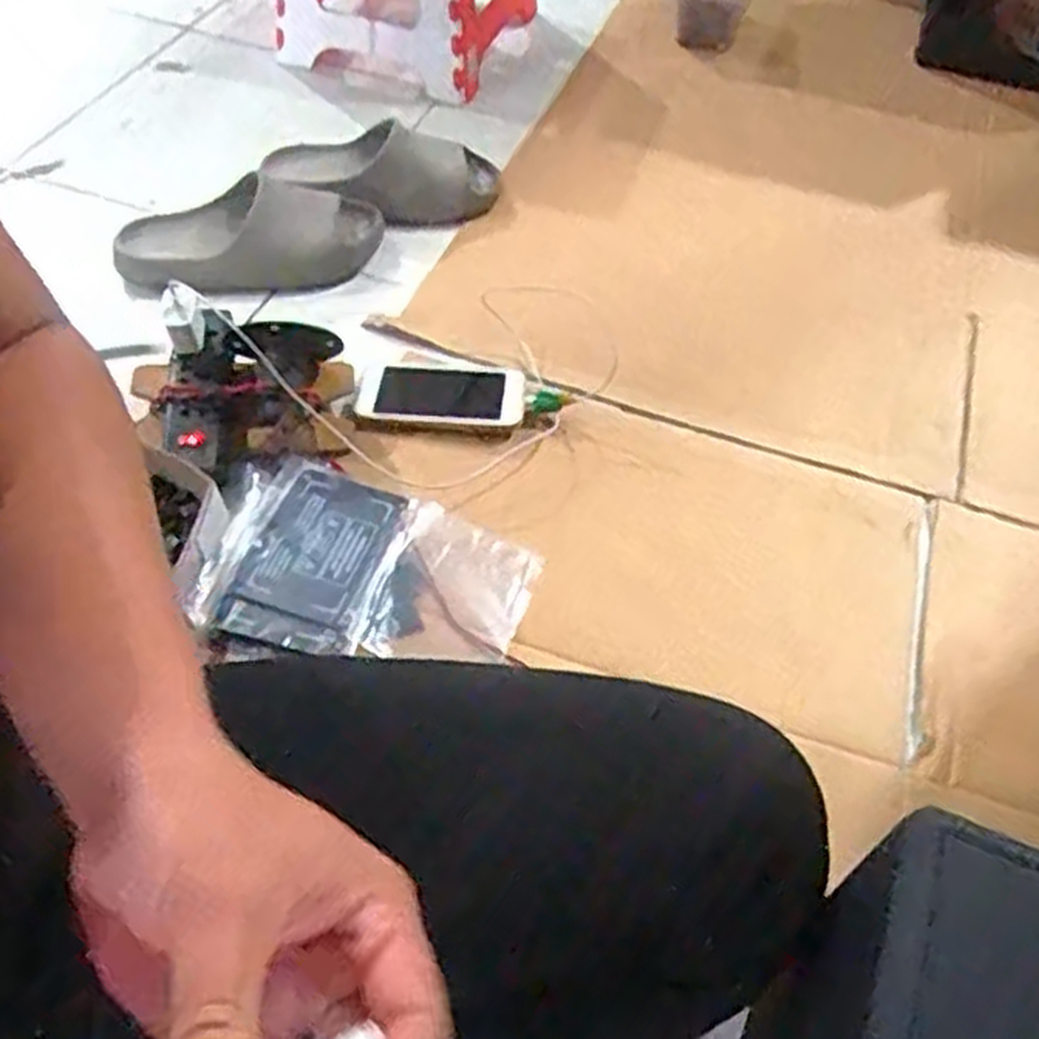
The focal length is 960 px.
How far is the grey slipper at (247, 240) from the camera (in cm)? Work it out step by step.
Opposite edges: (117, 233), (384, 233)
Physical size across the view ≈ 28.8 cm
Size in the image = 384 − 117 = 267 px
Depth = focal length × physical size ÷ size in the image = 960 × 28.8 ÷ 267 = 103.6 cm
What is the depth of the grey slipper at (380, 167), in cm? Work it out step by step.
Opposite edges: (282, 147), (475, 218)
Physical size across the view ≈ 23.8 cm
Size in the image = √((475 − 282)² + (218 − 147)²) = 206 px
Depth = focal length × physical size ÷ size in the image = 960 × 23.8 ÷ 206 = 110.9 cm
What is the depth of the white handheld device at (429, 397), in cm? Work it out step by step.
Opposite edges: (358, 393), (525, 401)
Physical size across the view ≈ 16.3 cm
Size in the image = √((525 − 358)² + (401 − 393)²) = 167 px
Depth = focal length × physical size ÷ size in the image = 960 × 16.3 ÷ 167 = 93.7 cm
